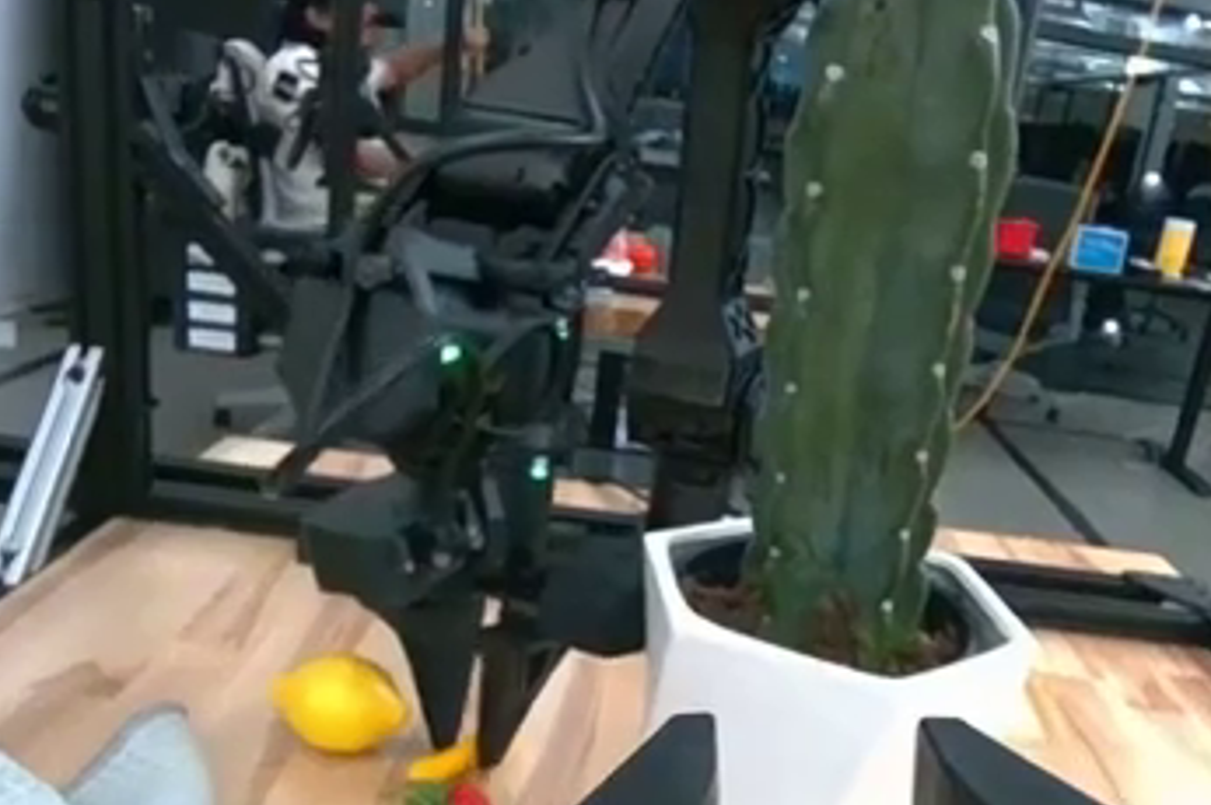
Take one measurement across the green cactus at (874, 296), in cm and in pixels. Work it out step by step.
True size ≈ 6.2 cm
Edges: (774, 278), (970, 315)
Size in the image = √((970 − 774)² + (315 − 278)²) = 199 px
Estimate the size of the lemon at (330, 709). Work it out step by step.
True size ≈ 4.6 cm
Edges: (294, 733), (385, 673)
Size in the image = √((385 − 294)² + (733 − 673)²) = 109 px
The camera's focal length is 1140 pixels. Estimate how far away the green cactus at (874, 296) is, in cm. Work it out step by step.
Distance = focal length × true size ÷ size in the image = 1140 × 6.2 ÷ 199 = 35.5 cm
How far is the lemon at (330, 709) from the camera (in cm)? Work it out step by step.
Distance = focal length × true size ÷ size in the image = 1140 × 4.6 ÷ 109 = 48.1 cm
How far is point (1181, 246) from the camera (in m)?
4.327
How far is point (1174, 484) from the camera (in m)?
4.527
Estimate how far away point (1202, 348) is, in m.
4.642
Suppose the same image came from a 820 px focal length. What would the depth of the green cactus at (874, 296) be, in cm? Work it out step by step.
Distance = focal length × true size ÷ size in the image = 820 × 6.2 ÷ 199 = 25.5 cm
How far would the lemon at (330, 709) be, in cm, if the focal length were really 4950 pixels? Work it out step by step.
Distance = focal length × true size ÷ size in the image = 4950 × 4.6 ÷ 109 = 208.9 cm
